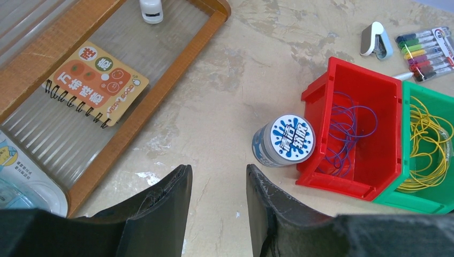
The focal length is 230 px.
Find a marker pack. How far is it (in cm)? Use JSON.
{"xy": [426, 45], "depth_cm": 45.9}
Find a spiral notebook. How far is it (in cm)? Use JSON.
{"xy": [98, 85], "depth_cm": 29.3}
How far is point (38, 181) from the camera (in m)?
0.26
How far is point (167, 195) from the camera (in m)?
0.09
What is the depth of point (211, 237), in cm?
30.9
